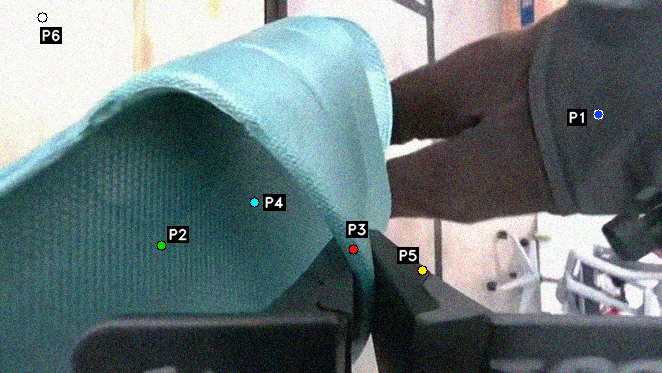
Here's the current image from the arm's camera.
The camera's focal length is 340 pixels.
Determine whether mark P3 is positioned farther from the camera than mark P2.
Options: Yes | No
No

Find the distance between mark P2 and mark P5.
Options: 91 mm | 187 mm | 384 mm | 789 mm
91 mm

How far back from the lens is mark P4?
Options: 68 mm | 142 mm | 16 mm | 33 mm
142 mm

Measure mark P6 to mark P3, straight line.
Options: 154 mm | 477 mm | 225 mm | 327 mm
225 mm

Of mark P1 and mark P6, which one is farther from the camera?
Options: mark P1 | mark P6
mark P1

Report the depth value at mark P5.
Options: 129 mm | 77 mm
77 mm

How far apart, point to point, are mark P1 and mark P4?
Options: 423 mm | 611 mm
611 mm

